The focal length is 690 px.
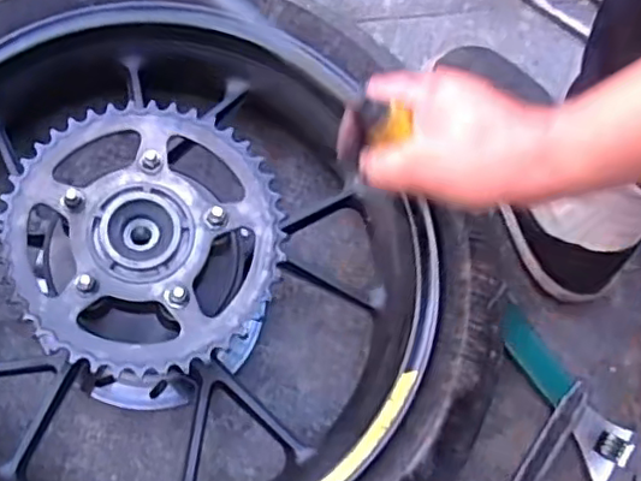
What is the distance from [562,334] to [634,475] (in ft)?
0.44

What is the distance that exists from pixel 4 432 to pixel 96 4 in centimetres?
38.9

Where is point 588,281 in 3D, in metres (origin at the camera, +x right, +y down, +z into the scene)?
(0.231, 0.042, 0.704)

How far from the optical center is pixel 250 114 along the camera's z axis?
27.81 inches

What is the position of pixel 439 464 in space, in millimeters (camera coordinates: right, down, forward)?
(81, 164, 523)

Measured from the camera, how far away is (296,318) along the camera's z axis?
0.66 meters

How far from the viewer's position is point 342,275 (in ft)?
2.26

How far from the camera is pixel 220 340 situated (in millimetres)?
465

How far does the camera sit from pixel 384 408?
52.3 centimetres

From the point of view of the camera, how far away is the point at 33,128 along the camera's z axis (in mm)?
644

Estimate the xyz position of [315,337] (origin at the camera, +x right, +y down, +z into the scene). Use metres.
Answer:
(-0.009, 0.093, 0.661)

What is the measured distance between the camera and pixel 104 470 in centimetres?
57.6

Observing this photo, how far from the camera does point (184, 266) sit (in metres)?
0.48

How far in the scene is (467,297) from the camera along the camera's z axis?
1.871 feet

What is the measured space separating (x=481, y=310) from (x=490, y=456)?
0.17 m
